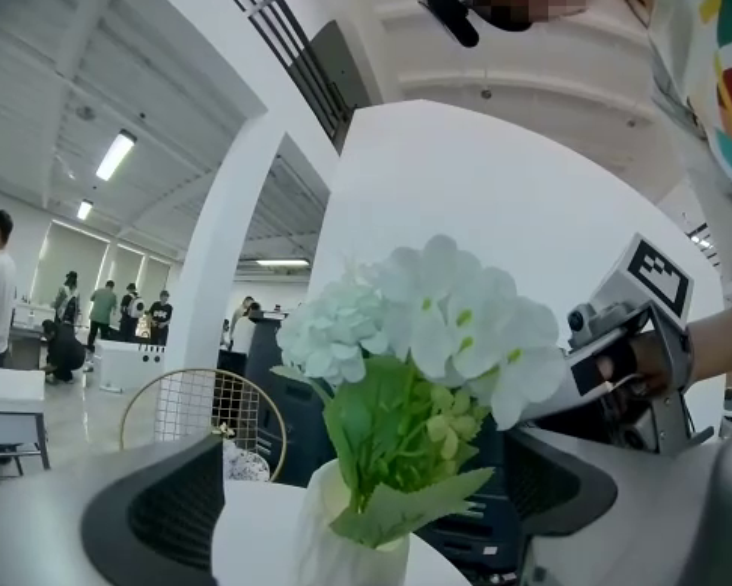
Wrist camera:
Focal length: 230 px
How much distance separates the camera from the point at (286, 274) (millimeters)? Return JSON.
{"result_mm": 5231}
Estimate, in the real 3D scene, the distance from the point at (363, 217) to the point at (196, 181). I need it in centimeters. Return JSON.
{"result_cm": 228.1}
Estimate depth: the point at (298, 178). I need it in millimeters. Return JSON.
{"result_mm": 2030}
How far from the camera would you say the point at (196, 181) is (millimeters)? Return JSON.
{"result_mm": 2420}
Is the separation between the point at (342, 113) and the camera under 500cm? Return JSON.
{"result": true}
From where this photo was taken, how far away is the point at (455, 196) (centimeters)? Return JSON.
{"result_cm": 180.3}
